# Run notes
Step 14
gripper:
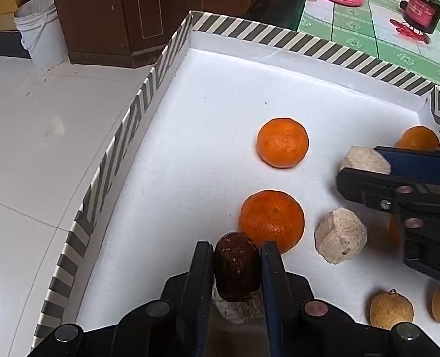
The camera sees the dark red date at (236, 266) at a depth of 11 centimetres.
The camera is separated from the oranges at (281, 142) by 17 centimetres.
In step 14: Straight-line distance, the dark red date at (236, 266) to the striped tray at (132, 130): 9 centimetres.
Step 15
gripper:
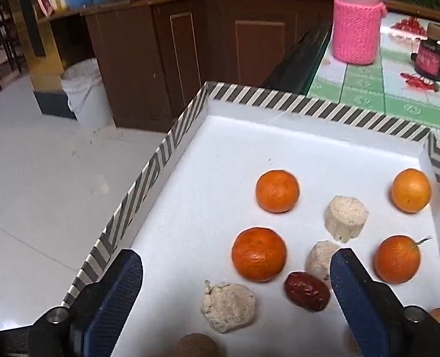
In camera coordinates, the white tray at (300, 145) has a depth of 27 centimetres.
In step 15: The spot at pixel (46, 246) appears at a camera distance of 114 centimetres.
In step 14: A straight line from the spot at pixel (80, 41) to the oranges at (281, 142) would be 157 centimetres long.
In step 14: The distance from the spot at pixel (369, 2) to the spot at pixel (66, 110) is 131 centimetres.
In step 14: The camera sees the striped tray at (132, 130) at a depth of 16 centimetres.
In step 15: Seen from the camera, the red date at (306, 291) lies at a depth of 15 centimetres.
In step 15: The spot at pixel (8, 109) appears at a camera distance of 225 centimetres.
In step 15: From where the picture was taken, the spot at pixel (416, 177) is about 19 centimetres away.
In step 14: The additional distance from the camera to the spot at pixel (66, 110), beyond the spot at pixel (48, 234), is 33 centimetres.
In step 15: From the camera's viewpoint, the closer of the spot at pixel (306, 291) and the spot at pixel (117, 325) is the spot at pixel (117, 325).
